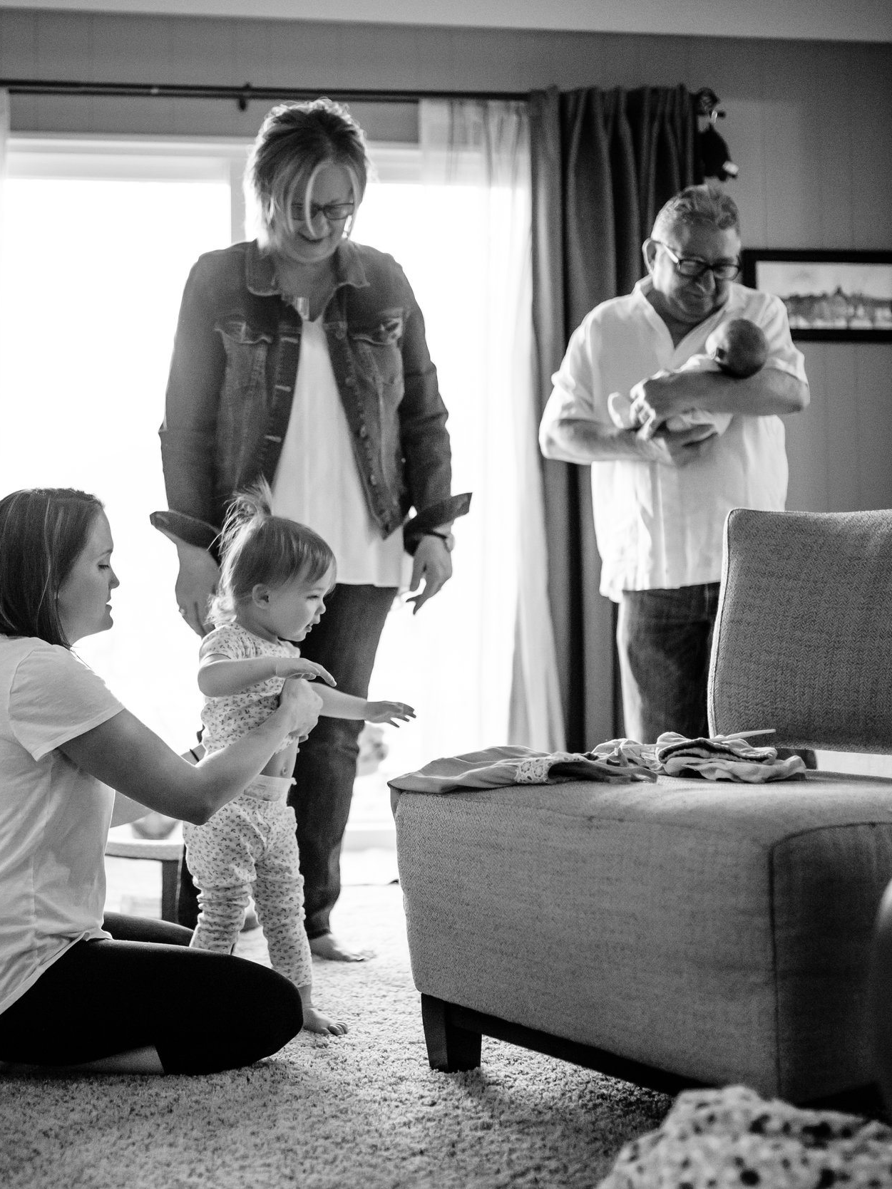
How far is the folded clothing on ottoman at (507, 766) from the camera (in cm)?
166.5
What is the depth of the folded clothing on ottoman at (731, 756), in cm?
172.8
